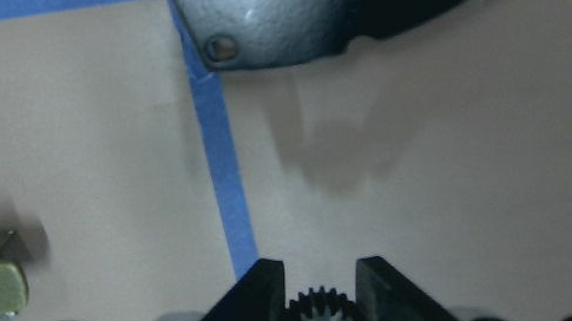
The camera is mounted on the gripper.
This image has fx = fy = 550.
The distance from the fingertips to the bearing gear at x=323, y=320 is 0.028 meters.
